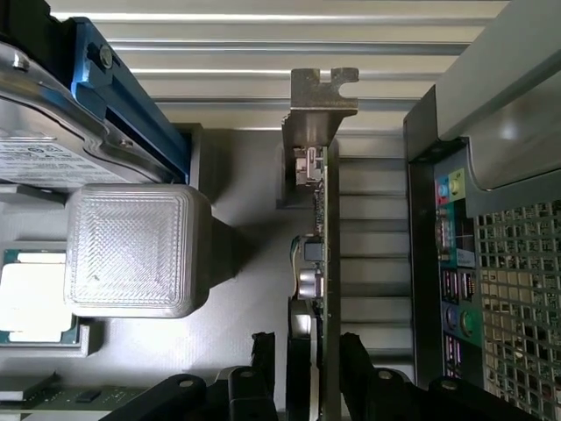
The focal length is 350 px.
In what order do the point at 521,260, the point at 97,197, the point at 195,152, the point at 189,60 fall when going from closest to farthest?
1. the point at 97,197
2. the point at 521,260
3. the point at 195,152
4. the point at 189,60

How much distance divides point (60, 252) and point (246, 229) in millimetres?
109

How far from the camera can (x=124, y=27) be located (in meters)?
0.235

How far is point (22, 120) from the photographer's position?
0.323 ft

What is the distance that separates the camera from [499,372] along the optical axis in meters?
0.145

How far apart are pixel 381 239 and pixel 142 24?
0.216m

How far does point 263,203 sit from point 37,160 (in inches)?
4.63

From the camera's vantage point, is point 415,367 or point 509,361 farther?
point 415,367

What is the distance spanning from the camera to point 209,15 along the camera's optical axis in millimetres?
236

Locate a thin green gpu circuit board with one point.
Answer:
(322, 262)

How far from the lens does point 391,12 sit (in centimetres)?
23.4

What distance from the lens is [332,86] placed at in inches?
3.78

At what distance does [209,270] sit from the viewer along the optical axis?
0.275 feet

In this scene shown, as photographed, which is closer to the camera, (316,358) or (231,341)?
(316,358)

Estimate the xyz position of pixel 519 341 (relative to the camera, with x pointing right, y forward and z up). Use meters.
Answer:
(0.094, 0.134, -0.050)

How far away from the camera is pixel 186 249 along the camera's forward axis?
0.234 feet

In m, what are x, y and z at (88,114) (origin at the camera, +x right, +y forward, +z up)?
(-0.056, 0.100, 0.029)

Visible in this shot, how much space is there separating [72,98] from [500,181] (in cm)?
15.9

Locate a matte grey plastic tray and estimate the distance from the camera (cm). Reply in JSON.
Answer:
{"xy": [242, 189], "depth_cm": 21.5}

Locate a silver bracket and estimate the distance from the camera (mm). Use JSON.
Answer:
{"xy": [320, 96], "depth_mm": 96}

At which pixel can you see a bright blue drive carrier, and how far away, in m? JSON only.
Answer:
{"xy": [132, 96], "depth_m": 0.116}
